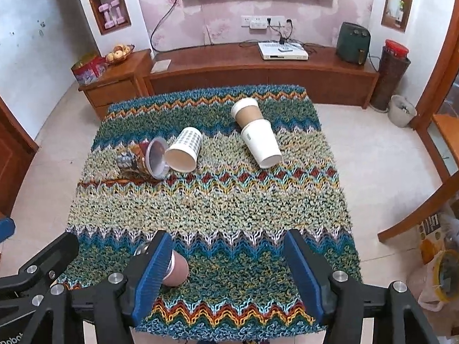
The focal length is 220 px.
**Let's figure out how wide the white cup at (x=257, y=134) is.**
Probably around 58 mm.

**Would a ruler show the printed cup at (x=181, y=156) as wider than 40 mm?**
Yes.

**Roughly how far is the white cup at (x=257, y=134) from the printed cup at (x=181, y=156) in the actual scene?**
Roughly 161 mm in a straight line.

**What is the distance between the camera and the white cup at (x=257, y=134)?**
Depth: 436 mm.

